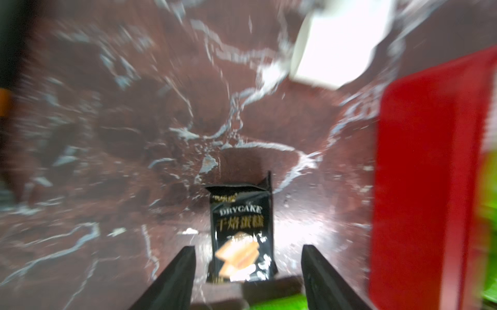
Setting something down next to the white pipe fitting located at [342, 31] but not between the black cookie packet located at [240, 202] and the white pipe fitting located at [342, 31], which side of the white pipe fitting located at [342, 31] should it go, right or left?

Right.

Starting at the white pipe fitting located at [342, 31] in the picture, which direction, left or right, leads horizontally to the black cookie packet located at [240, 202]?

Left.

